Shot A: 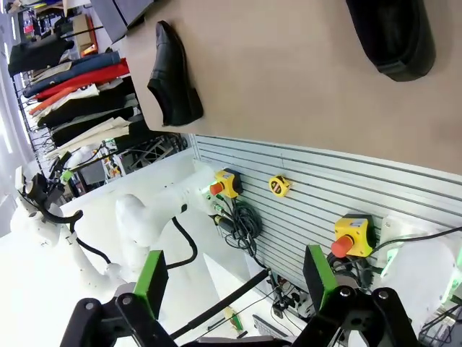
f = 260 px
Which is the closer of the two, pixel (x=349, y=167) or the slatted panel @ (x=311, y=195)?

pixel (x=349, y=167)

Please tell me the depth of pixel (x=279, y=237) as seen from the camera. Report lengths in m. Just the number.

0.859

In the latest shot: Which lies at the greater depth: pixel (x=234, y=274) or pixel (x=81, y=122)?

pixel (x=81, y=122)

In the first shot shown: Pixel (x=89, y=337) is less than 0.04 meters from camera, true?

no

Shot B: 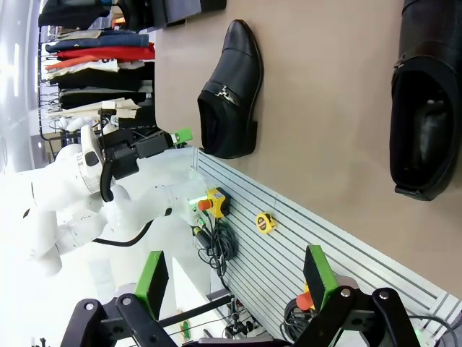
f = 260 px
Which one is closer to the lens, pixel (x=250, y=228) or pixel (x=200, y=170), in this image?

pixel (x=250, y=228)

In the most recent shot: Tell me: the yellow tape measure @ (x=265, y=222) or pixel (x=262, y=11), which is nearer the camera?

pixel (x=262, y=11)

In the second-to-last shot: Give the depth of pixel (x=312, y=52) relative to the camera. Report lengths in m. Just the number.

0.326

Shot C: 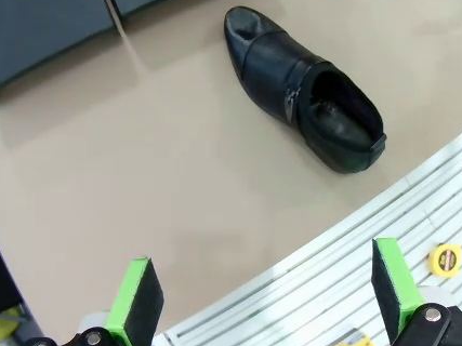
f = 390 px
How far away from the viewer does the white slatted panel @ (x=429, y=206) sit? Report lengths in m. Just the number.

0.642

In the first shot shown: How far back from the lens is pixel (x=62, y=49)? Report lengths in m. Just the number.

1.421

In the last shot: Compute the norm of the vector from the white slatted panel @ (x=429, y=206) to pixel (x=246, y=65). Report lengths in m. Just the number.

0.422

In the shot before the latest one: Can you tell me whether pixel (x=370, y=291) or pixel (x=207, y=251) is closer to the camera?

pixel (x=370, y=291)

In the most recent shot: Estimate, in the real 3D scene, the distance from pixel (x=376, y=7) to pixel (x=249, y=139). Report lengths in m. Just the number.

0.293

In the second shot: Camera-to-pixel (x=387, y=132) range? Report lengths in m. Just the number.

0.285

